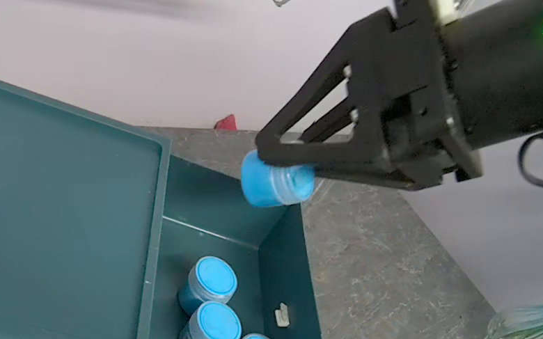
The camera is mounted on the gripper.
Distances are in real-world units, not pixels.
Give an estimate of the distance between the spot at <47, 225> and the spot at <58, 154>. -> 2.3 inches.
Guess how far the spot at <47, 225> is from the lens. -> 9.5 inches.
Find the depth of the spot at <482, 232>. -> 33.9 inches.
What's the camera depth reading for the spot at <58, 154>? -> 11.2 inches.
In terms of depth, which comes first from the camera: the spot at <436, 333> or the spot at <470, 93>? -> The spot at <470, 93>.
Let me know the depth of the spot at <130, 8>. -> 25.1 inches.
Distance of the spot at <414, 276> from the lens? -> 30.6 inches.
